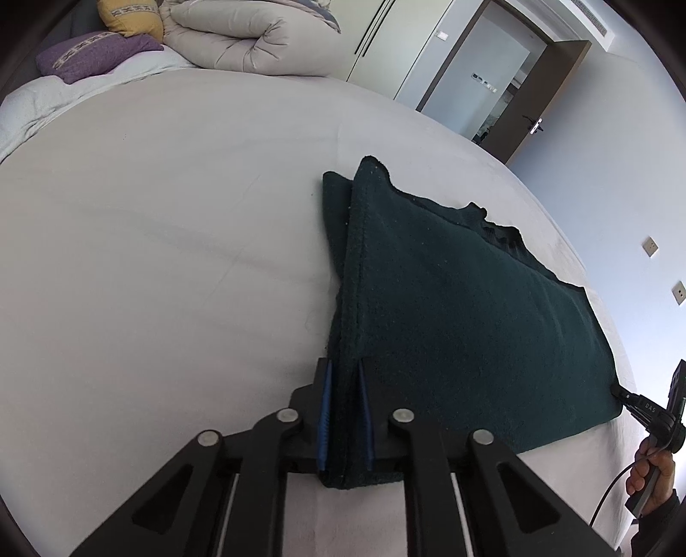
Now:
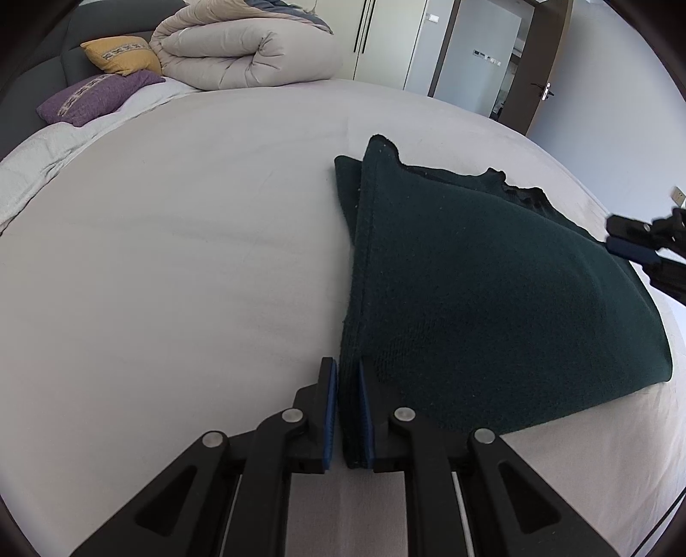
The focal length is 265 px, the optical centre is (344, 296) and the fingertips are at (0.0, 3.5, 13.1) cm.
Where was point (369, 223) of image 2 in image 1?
[361, 242]
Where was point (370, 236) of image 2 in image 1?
[362, 254]
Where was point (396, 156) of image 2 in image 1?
[387, 178]
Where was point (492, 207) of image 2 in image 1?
[471, 244]
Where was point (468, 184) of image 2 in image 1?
[451, 217]
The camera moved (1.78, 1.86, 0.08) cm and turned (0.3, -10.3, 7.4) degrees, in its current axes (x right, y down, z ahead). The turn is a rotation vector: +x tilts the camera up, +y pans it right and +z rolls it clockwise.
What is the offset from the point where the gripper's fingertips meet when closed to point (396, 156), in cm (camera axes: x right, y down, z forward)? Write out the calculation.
Match in image 1: (387, 178)
Lens distortion: too large to triangulate
Depth ~ 23.3 cm
Right of the camera ~ 5.3 cm
Down from the camera ~ -14.0 cm
Offset = (right, down, depth) - fingertips = (5.3, -14.0, 23.3) - (0.0, 3.5, 13.1) = (5.3, -17.5, 10.2) cm
Is that point where the fingertips would close? no
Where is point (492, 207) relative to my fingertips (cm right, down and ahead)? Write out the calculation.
Match in image 1: (471, 244)
Lens distortion: too large to triangulate
Depth ~ 21.5 cm
Right of the camera ~ 14.3 cm
Down from the camera ~ -8.6 cm
Offset = (right, down, depth) - fingertips = (14.3, -8.6, 21.5) - (0.0, 3.5, 13.1) = (14.3, -12.1, 8.4) cm
Is that point where the fingertips would close? no
